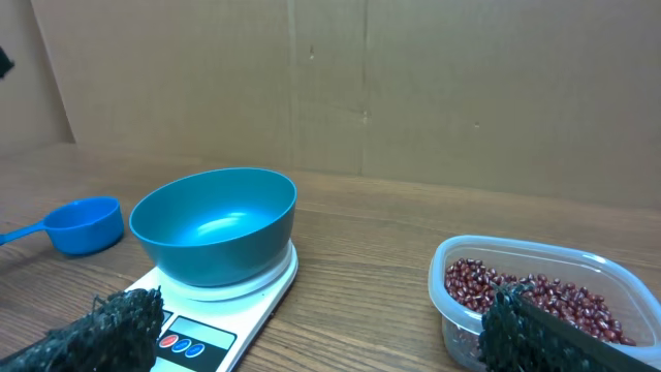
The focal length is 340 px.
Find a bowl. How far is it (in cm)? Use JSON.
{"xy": [212, 222], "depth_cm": 42.0}
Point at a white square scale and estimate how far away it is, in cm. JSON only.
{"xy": [214, 320], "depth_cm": 30.7}
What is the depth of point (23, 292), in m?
0.379
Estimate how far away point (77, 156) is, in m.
0.821
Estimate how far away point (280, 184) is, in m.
0.396
